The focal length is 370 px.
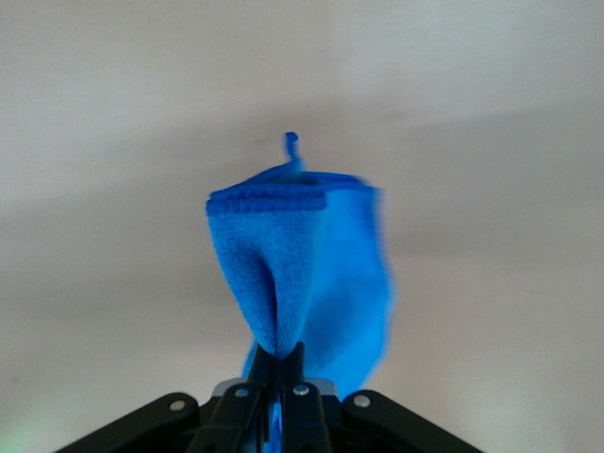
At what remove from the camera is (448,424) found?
0.482 metres

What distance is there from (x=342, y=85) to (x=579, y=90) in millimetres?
209

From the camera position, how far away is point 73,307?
50.4 cm

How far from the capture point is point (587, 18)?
298mm

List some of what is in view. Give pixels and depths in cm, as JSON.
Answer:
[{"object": "towel", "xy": [302, 274], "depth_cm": 14.3}]

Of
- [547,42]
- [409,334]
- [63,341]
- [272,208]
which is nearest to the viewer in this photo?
[272,208]

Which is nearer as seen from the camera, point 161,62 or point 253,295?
point 253,295

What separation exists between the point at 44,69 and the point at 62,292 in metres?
0.286

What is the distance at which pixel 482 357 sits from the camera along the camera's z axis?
0.438 m

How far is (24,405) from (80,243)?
35.2cm

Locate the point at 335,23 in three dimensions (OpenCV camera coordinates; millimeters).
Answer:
(28, -185, 328)

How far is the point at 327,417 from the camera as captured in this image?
108 millimetres

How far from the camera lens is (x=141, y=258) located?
45.6 centimetres

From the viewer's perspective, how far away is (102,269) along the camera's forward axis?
1.551 feet

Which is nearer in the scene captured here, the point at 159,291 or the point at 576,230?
the point at 576,230

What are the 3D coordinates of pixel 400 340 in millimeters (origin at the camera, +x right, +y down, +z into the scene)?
(117, 136, 442)

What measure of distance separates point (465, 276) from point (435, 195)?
99 mm

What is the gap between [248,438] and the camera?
9.8 cm
